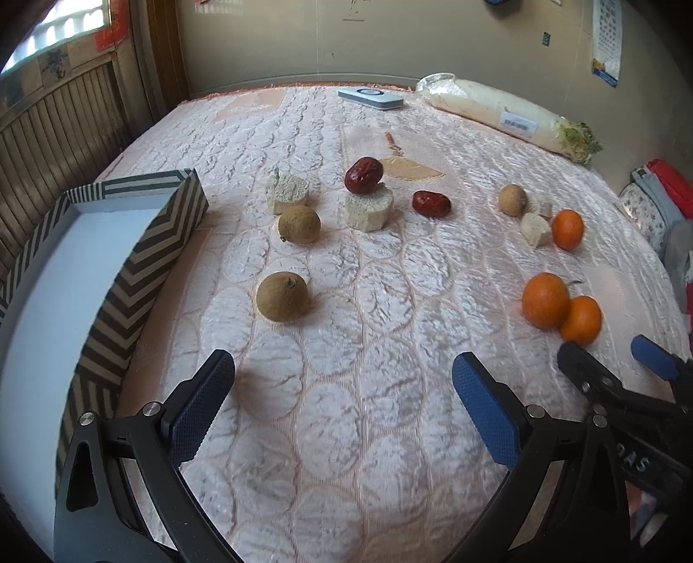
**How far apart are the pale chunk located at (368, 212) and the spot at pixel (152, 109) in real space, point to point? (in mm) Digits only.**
695

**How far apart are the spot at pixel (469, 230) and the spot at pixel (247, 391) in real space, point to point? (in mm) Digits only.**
172

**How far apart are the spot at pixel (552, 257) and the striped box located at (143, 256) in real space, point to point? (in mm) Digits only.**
281

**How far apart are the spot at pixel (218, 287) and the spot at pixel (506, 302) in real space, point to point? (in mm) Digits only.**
171

